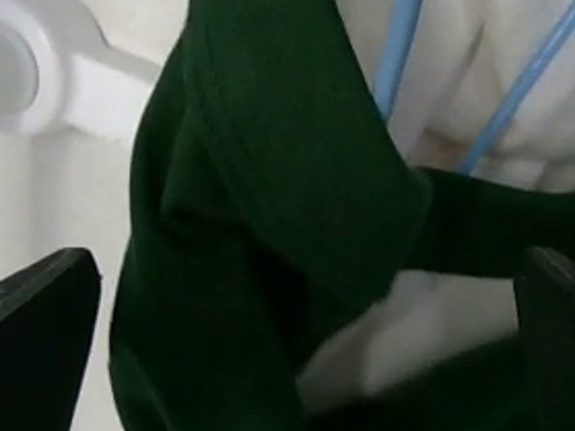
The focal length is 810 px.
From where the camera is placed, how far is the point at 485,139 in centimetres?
18.7

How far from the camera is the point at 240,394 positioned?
0.524 feet

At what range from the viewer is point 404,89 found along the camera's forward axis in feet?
0.596

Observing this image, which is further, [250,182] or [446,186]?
[446,186]

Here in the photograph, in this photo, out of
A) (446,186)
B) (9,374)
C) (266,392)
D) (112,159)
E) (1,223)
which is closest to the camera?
(9,374)

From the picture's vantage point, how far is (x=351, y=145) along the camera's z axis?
0.407 ft

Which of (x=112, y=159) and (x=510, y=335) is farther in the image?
(x=112, y=159)

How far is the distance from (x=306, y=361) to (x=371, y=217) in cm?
5.2

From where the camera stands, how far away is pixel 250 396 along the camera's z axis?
0.524ft

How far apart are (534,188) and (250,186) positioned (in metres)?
0.100

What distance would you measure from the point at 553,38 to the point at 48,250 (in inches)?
10.96

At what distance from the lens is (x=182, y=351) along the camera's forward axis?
158 mm

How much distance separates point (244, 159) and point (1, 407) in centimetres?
4.9

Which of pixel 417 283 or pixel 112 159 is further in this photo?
pixel 112 159

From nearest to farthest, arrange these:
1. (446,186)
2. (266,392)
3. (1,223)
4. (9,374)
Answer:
1. (9,374)
2. (266,392)
3. (446,186)
4. (1,223)

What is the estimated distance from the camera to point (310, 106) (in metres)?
0.122

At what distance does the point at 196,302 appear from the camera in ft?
0.507

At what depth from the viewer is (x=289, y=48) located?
120 mm

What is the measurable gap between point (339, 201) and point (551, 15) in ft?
0.250

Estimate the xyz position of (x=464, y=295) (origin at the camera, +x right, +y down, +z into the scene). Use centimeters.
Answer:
(4.3, 1.9, 19.4)

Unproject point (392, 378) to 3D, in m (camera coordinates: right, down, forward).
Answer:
(0.026, 0.039, 0.195)

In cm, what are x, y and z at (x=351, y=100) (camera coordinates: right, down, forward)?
(1.0, -1.7, 12.1)

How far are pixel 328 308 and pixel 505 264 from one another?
0.055 m
